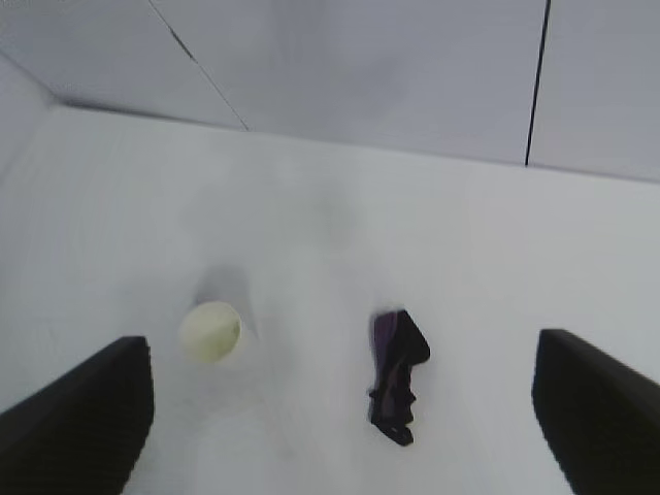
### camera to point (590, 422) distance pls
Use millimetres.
99 millimetres

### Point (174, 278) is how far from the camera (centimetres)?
71.7 centimetres

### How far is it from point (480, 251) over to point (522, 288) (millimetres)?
66 millimetres

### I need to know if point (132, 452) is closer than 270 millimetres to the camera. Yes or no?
Yes

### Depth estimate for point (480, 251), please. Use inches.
25.4 inches

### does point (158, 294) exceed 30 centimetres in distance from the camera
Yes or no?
Yes

